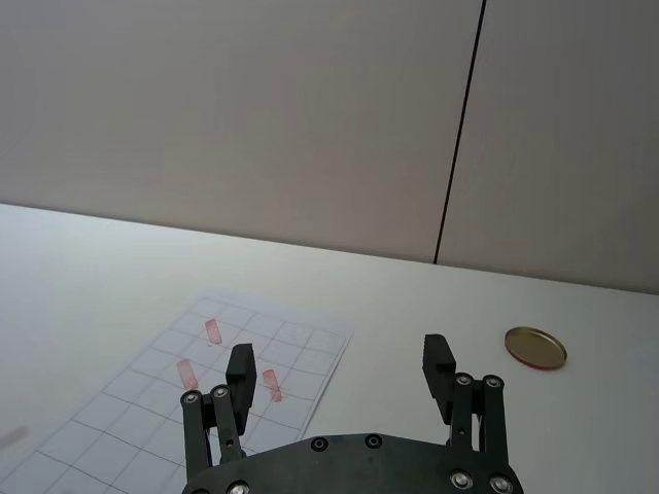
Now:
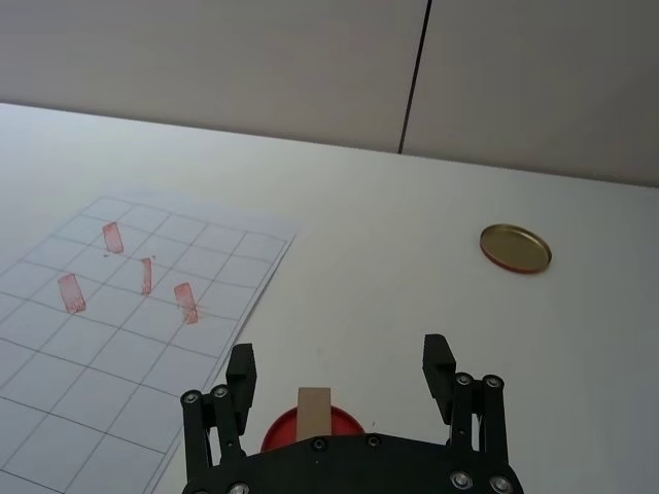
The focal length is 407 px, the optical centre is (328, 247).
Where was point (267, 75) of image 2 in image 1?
[329, 204]
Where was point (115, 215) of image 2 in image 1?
[214, 313]
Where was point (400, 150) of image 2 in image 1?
[435, 261]
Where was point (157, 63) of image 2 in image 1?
[245, 194]
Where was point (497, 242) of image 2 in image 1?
[520, 342]
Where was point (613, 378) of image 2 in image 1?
[624, 464]
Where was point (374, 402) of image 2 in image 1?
hidden
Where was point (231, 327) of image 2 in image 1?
[307, 406]
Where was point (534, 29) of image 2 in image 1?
[538, 174]
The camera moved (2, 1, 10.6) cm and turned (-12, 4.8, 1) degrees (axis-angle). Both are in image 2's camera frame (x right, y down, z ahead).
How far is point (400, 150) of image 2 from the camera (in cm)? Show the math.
Match in image 1: (435, 261)
Lens distortion: small
Corrected for the turn = (435, 261) rotated by (12, -4.8, -1) degrees = (400, 174)
Disparity in y = 174 - 150 = 24 px
Pixels from centre = 174 - 247 = -73 px
Depth = (focal length · move down - pixels from centre · move ahead) / disparity = (407 · 1 - (-73) · 10.6) / 24 = (407 - (-773.8)) / 24 = 1180.8 / 24 = 49.2 cm
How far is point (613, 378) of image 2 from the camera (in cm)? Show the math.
Match in image 1: (624, 464)
Lens distortion: small
Corrected for the turn = (624, 464) rotated by (12, -4.8, -1) degrees = (557, 352)
Disparity in x = 557 - 613 = -56 px
Pixels from centre = 557 - 328 = 229 px
Depth = (focal length · move right - pixels from centre · move ahead) / disparity = (407 · 2 - 229 · 10.6) / (-56) = (814 - 2427.4) / (-56) = -1613.4 / (-56) = 28.8 cm
